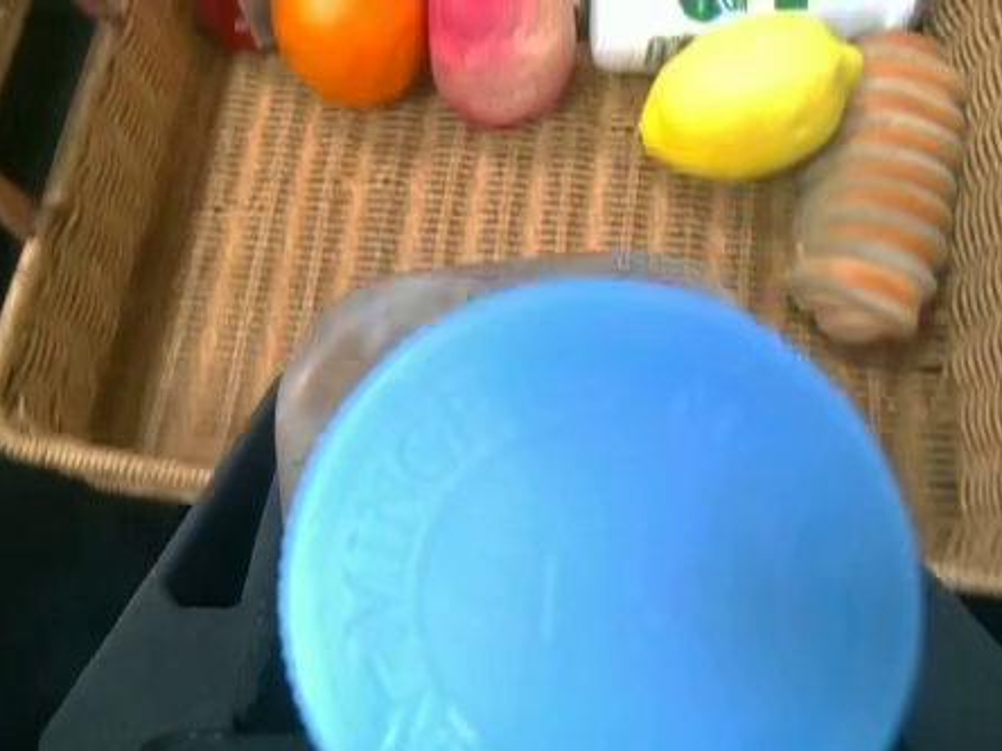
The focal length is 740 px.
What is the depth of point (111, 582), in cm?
32.0
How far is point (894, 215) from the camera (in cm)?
30.5
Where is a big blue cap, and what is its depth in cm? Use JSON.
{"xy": [605, 598], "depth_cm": 5.6}
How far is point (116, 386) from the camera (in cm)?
34.1
